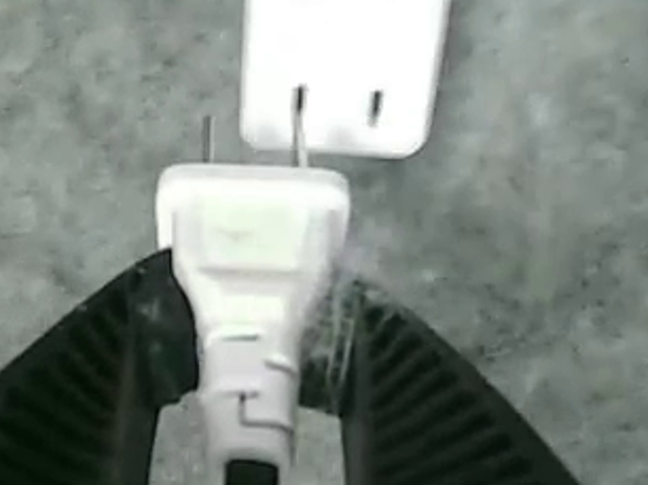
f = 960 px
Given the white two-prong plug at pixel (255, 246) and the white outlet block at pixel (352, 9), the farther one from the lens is the white outlet block.
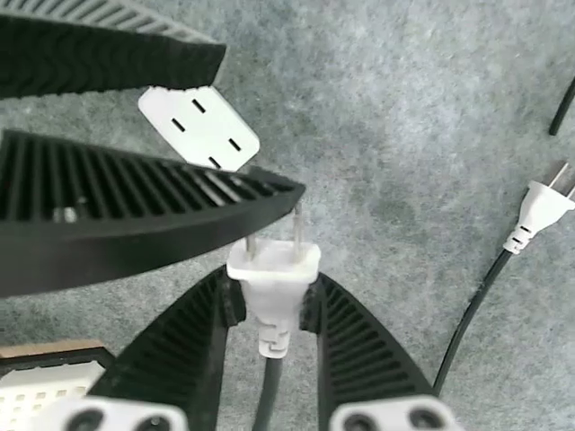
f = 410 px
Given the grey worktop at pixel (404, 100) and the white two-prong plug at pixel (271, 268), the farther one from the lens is the grey worktop.
